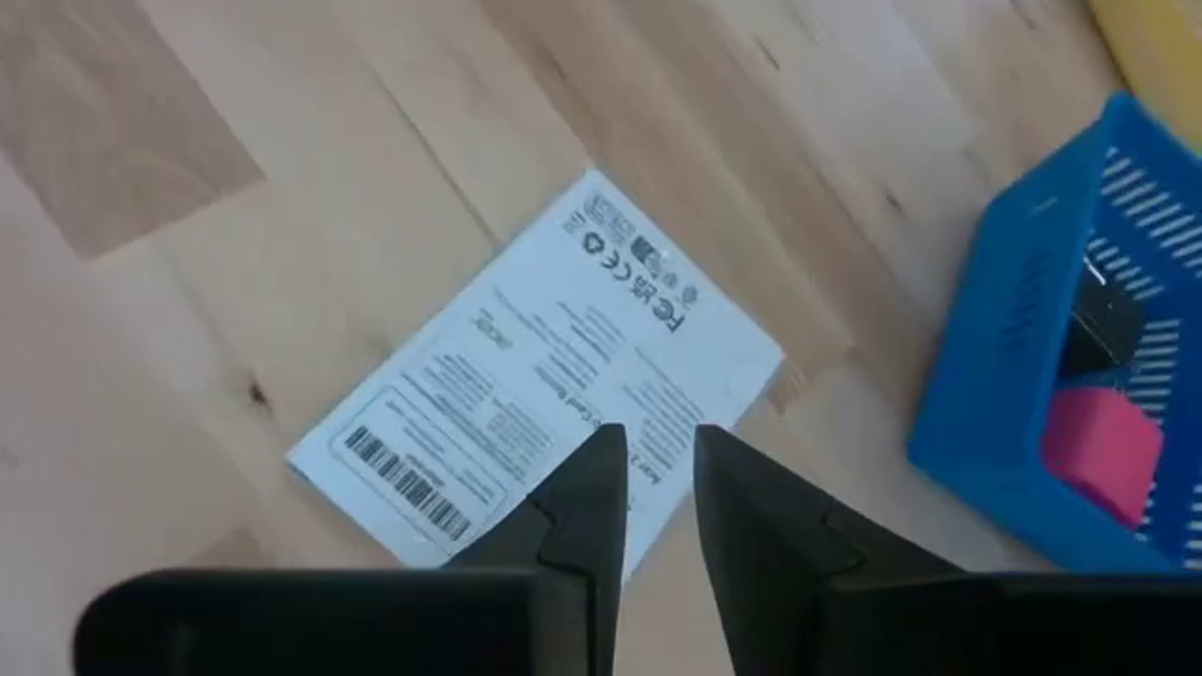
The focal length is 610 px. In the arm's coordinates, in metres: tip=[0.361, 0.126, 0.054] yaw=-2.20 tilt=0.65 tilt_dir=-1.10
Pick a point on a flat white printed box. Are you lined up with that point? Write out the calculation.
Flat white printed box: pixel (536, 384)
Where the gripper would land if lowered straight down: (560, 455)
Gap right in the picture ≈ -0.012 m
Gap up in the picture ≈ 0.018 m
Picture right, in the arm's axes = (cos(yaw), sin(yaw)) = (cos(-2.20), sin(-2.20)) = (-0.589, -0.808)
Picture up, in the arm's axes = (-sin(yaw), cos(yaw)) = (0.808, -0.589)
Move = gap right * picture right + gap up * picture up = -0.012 * (-0.589, -0.808) + 0.018 * (0.808, -0.589) = (0.022, -0.001) m
Goal = tip + move = (0.361, 0.126) + (0.022, -0.001) = (0.383, 0.125) m
Distance to move = sqrt(0.022^2 + (-0.001)^2) = 0.022 m
Lined up (within 0.02 m)? 0.022 >= 0.02, so no
